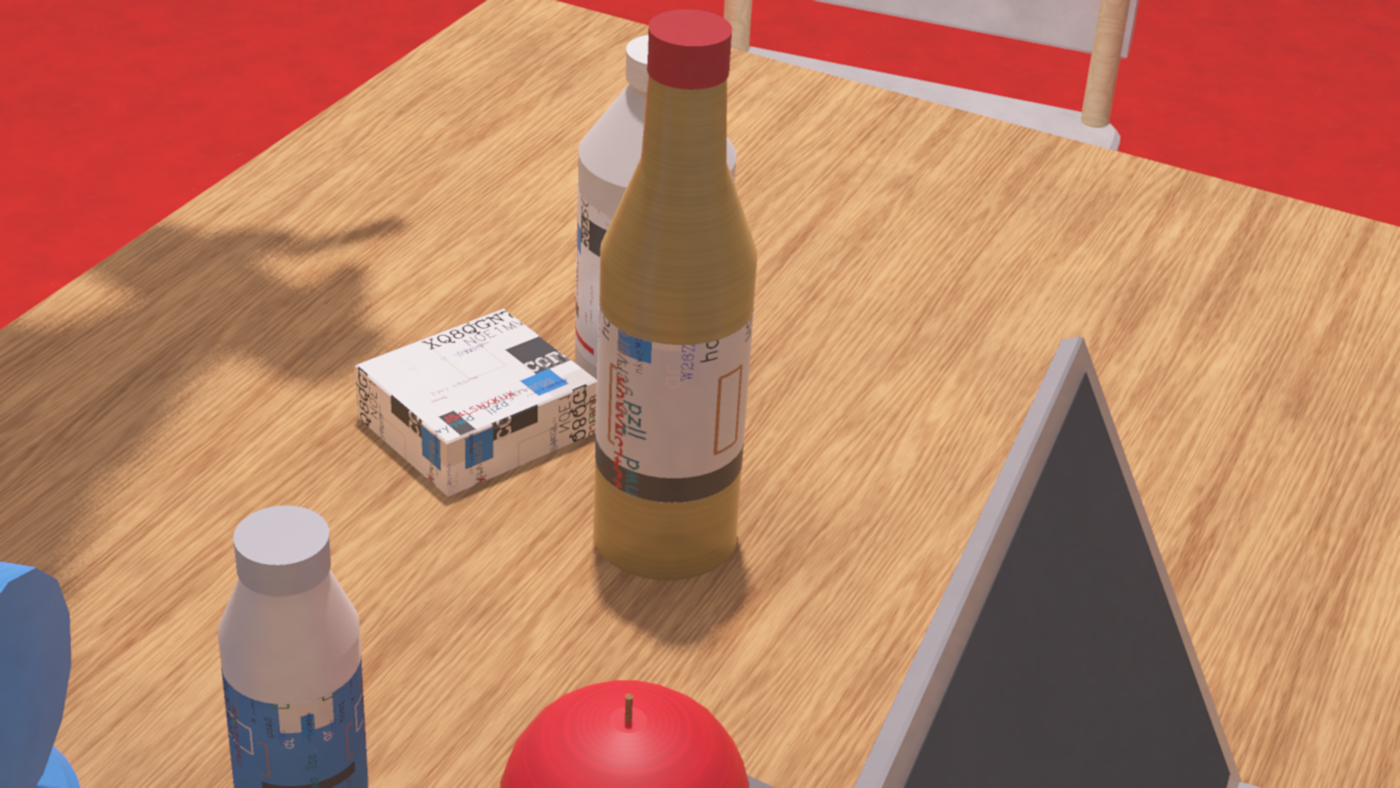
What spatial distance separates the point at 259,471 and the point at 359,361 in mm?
92

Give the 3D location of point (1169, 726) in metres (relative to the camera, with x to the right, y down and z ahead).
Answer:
(0.157, 0.111, 0.720)

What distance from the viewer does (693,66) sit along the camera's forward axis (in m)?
0.76

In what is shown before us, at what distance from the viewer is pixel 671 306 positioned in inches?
31.40

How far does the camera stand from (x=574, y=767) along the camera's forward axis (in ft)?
2.24

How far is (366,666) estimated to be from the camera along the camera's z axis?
0.82 m

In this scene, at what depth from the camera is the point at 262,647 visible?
27.00 inches

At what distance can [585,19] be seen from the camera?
1.30m

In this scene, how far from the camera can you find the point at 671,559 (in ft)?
2.84

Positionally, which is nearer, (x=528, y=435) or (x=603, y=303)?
(x=603, y=303)

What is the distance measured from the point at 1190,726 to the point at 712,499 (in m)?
0.21

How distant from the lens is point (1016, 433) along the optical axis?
969 mm

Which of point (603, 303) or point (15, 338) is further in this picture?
point (15, 338)

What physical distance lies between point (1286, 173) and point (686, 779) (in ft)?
8.34

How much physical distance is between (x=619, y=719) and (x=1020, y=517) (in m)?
0.15

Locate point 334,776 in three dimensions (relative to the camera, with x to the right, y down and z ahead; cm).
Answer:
(-12.3, 12.8, 72.1)

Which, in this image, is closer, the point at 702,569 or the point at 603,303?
the point at 603,303
